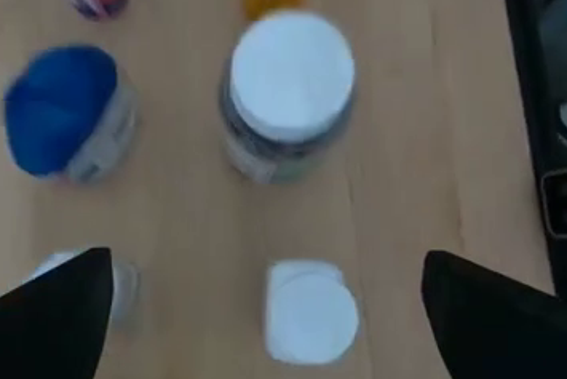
Sweeping your gaze from the left side of the picture, which of the blue-capped bottle near <72, 96> or the cap near <293, 63> would you notice earlier? Return JSON. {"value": "the blue-capped bottle"}
If the robot clears objects from right to left in the image, which does it pick first, the cap near <293, 63> or the blue-capped bottle near <72, 96>? Return JSON. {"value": "the cap"}
